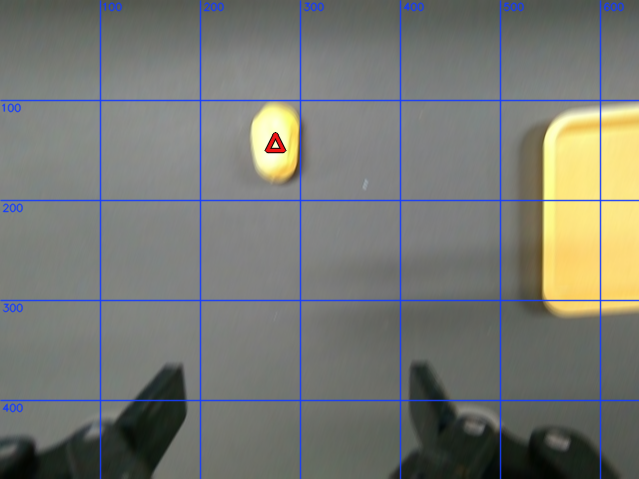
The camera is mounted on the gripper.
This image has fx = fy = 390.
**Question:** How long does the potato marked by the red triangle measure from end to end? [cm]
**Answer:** approximately 9.3 cm

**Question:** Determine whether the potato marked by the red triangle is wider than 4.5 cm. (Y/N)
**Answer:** Y

